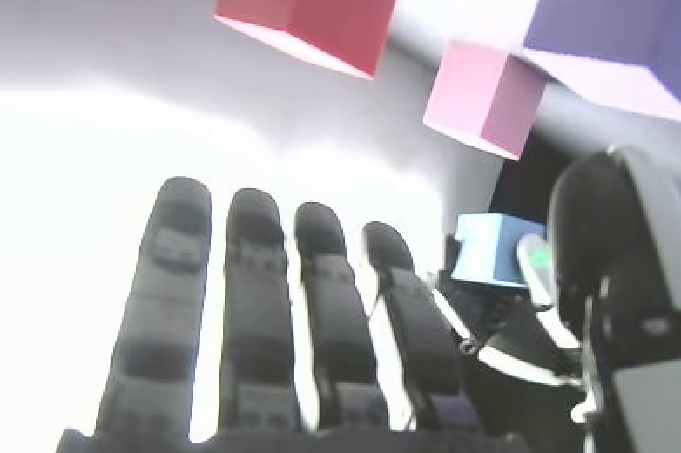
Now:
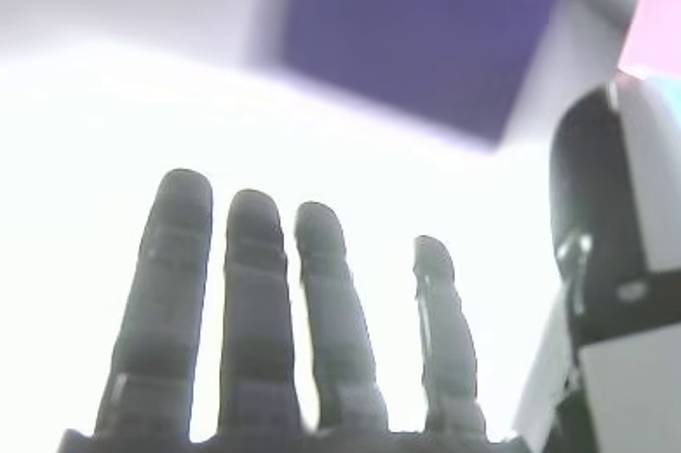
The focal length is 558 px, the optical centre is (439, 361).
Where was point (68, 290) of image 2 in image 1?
[57, 235]
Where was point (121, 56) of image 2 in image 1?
[107, 95]
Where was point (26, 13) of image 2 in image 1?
[55, 66]
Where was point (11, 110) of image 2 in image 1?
[38, 120]
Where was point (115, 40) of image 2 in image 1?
[105, 86]
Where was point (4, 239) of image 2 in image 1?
[22, 197]
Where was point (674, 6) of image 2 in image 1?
[447, 91]
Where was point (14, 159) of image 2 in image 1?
[36, 149]
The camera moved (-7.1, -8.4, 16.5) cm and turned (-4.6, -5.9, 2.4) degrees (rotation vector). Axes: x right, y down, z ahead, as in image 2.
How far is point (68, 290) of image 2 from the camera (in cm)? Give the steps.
Match in image 1: (57, 235)
Lens distortion: too large to triangulate
Estimated depth ≈ 26.3 cm
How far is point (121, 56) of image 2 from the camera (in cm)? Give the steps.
Match in image 1: (107, 95)
Lens distortion: too large to triangulate
Estimated depth ≈ 23.5 cm
